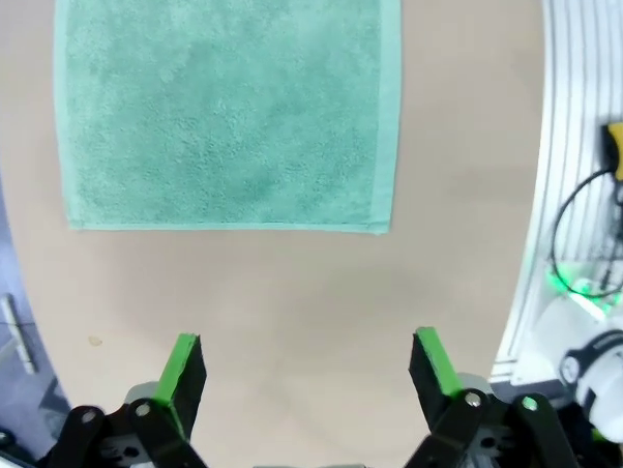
Please tell me the depth of point (162, 355) as seen from the camera. (Unit: inches) Number only.
16.2

Please tell me the depth of point (32, 23) as seen from the camera. (Unit: inches) Number only.
10.9

Please tell me the depth of point (505, 293) as seen from the camera. (Unit: inches) Number only.
14.5

Please tell me the depth of point (365, 220) as seen from the camera. (Unit: inches) Number only.
13.6

Please tell me the depth of point (140, 161) as seen from the camera. (Unit: inches) Number only.
13.0

